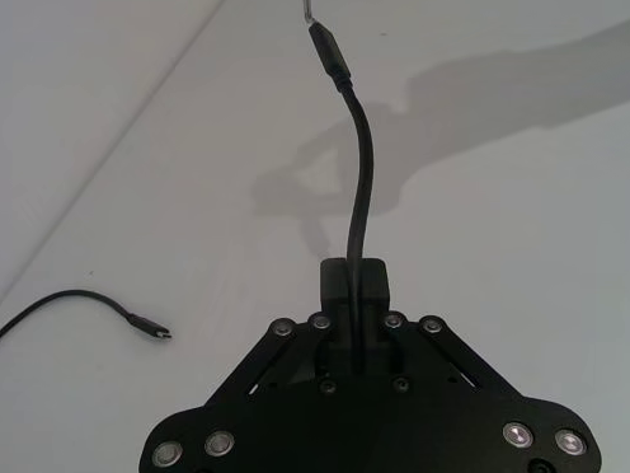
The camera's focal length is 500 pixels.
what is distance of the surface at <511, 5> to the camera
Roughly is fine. That's 0.37 m.
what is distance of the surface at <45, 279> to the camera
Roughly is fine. That's 0.38 m.
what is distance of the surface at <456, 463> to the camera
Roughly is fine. That's 0.09 m.
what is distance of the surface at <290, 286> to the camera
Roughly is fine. That's 0.30 m.
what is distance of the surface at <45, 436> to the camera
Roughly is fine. That's 0.30 m.
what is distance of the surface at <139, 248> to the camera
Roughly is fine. That's 0.37 m.
